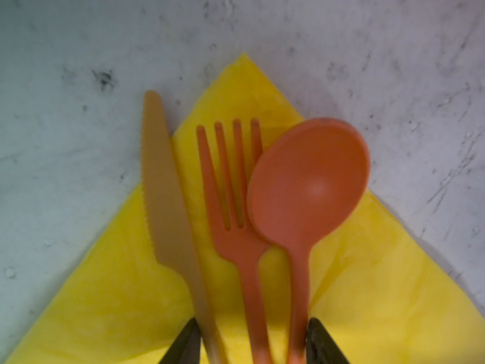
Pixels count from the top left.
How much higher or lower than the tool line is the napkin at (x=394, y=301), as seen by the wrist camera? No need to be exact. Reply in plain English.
About 6mm up.
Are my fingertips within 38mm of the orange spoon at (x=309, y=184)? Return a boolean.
false
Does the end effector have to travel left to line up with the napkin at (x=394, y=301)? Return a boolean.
false
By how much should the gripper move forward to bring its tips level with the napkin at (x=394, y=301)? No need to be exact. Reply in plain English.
Estimated 10mm.
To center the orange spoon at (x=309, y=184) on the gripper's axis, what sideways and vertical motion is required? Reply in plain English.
You'd move 18mm right and 59mm up.
